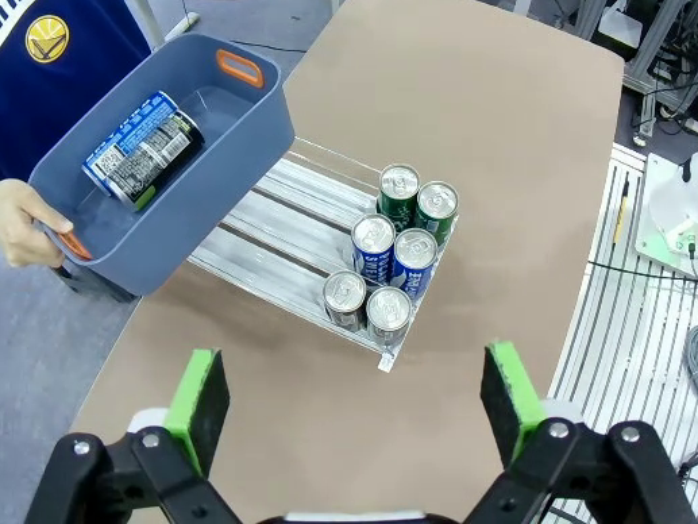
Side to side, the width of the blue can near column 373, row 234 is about four centimetres.
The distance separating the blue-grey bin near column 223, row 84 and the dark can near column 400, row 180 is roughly twenty-five centimetres.
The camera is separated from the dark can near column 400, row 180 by sixty centimetres.
